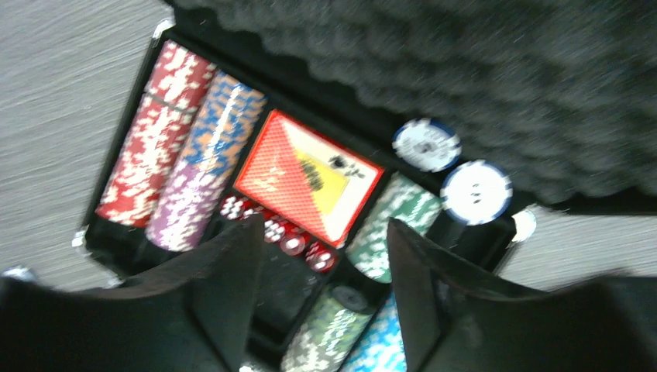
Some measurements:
Question: Tell me which way, left or right, the TCP should go for the blue-and-white chip at 477,190.
Answer: Right

Question: Robot, how far forward along the gripper's pointing direction is the blue-and-white chip at 477,190 from your fingertips? Use inches.
Answer: 1.9 inches

